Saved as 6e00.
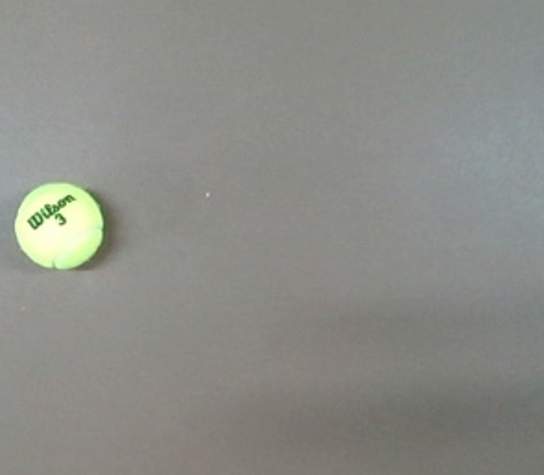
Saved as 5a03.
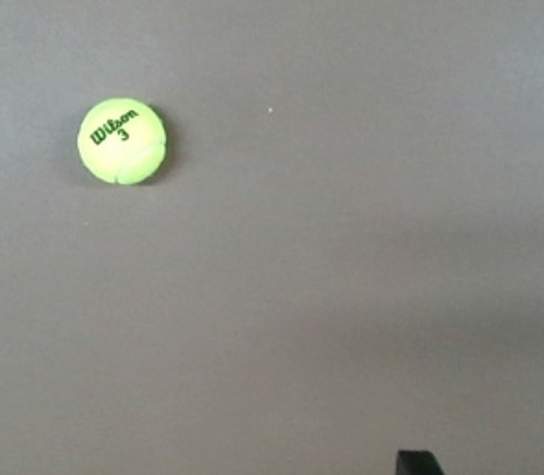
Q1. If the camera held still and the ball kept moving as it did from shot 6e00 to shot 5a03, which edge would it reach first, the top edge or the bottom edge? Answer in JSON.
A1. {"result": "the top edge"}

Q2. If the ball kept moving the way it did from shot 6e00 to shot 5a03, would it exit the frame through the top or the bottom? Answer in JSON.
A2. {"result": "the top"}

